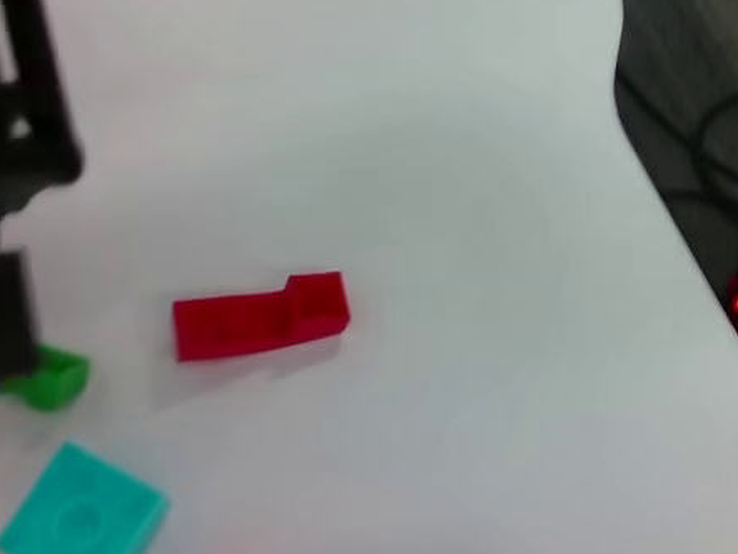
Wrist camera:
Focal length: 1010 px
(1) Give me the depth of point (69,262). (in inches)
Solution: around 12.3 in
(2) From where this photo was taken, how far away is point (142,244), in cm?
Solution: around 31.3 cm
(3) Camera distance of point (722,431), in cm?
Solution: around 27.7 cm
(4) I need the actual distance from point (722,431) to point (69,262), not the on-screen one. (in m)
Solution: around 0.196 m
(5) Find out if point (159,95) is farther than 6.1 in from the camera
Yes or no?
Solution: yes
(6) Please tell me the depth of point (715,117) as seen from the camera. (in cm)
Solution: around 142.9 cm
